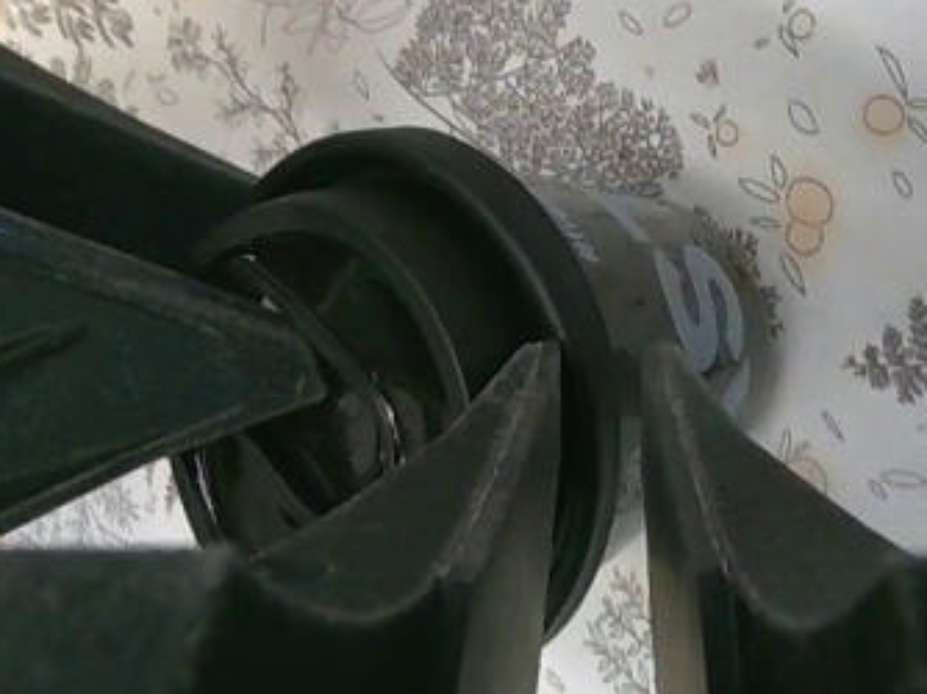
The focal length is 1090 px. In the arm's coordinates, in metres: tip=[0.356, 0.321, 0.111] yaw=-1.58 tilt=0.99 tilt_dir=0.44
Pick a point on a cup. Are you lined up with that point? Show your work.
Cup: pixel (678, 301)
Where the gripper would land if lowered vertically: (610, 365)
Offset right in the picture ≈ -0.014 m (measured parallel to the ground, though from here the point appears right of the landing spot)
Offset up in the picture ≈ 0.005 m
Picture right, in the arm's axes = (cos(yaw), sin(yaw)) = (cos(-1.58), sin(-1.58)) = (-0.009, -1.000)
Picture up, in the arm's axes = (-sin(yaw), cos(yaw)) = (1.000, -0.009)
Move = offset right × picture right + offset up × picture up = -0.014 × (-0.009, -1.000) + 0.005 × (1.000, -0.009) = (0.005, 0.014) m
Goal = tip + move = (0.356, 0.321) + (0.005, 0.014) = (0.361, 0.335) m
Length of the move = √(0.005² + 0.014²) = 0.015 m
Lined up (within 0.02 m)? 0.015 < 0.02, so yes
